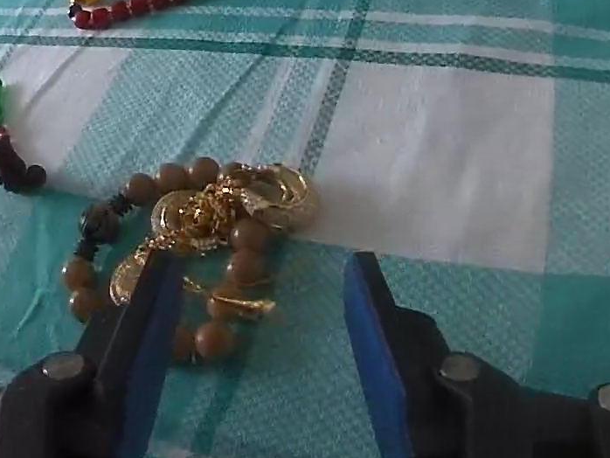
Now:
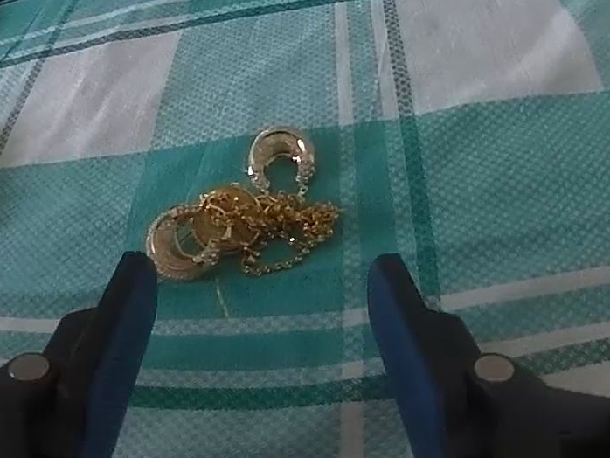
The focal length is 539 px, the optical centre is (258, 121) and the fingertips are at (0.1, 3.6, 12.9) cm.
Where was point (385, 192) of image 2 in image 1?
out of view
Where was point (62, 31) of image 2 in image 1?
[367, 22]
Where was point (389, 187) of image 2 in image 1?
out of view
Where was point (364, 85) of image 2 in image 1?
out of view
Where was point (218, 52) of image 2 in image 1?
[609, 134]
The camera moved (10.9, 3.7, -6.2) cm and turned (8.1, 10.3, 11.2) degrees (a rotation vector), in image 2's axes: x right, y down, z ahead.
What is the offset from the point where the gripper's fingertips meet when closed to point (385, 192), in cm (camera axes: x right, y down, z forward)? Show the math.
In image 1: out of view, so can't triangulate
Depth by eye ~ 16.6 cm
Right of the camera = (x - centre x) * depth / focal length = (385 - 258) * 16.6 / 539 = 3.9 cm
Down from the camera = (y - centre y) * depth / focal length = (192 - 121) * 16.6 / 539 = 2.2 cm
Offset = (right, down, depth) - fingertips = (3.9, 2.2, 16.6) - (0.1, 3.6, 12.9) = (3.8, -1.4, 3.7) cm
Between the fingers? no
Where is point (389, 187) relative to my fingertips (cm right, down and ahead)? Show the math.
In image 1: out of view, so can't triangulate
Depth by eye ~ 16.6 cm
Right of the camera = (x - centre x) * depth / focal length = (389 - 258) * 16.6 / 539 = 4.0 cm
Down from the camera = (y - centre y) * depth / focal length = (187 - 121) * 16.6 / 539 = 2.0 cm
Offset = (right, down, depth) - fingertips = (4.0, 2.0, 16.6) - (0.1, 3.6, 12.9) = (3.9, -1.6, 3.7) cm
Between the fingers? no
